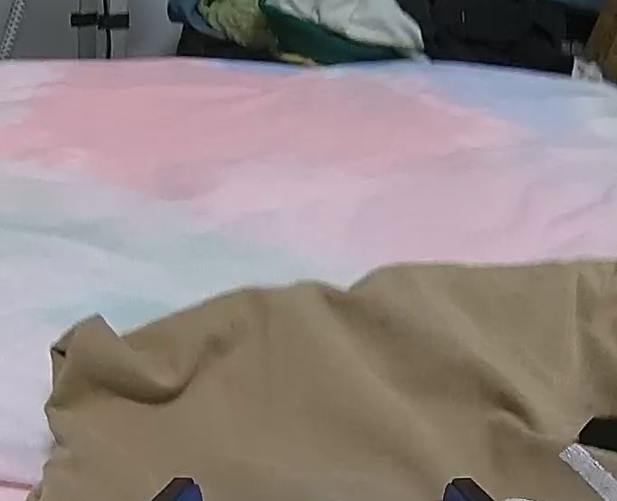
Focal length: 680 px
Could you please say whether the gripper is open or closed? It appears to be open.
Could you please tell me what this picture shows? A piece of tan fabric, possibly a garment, lies on a pastel-coloured cloth, with the tips of a gripper at the bottom edge.
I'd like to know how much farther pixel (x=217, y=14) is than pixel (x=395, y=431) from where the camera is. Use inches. It's 47.1 inches farther away.
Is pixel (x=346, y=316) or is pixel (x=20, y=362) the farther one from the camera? I'd go with pixel (x=20, y=362).
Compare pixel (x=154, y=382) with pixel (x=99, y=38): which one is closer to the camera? Pixel (x=154, y=382), I think.
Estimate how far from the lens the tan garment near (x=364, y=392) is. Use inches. Depth: 7.2 inches.
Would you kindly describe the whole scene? A rumpled piece of tan fabric lies across a surface covered with a soft pink, white, blue and pale green cloth. Dark gripper tips show along the bottom edge of the view. Behind the surface there is a pile of what looks like fabric in green, white and dark colours, beside a grey area.
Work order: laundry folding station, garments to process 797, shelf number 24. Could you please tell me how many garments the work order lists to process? The work order lists 797 garments to process.
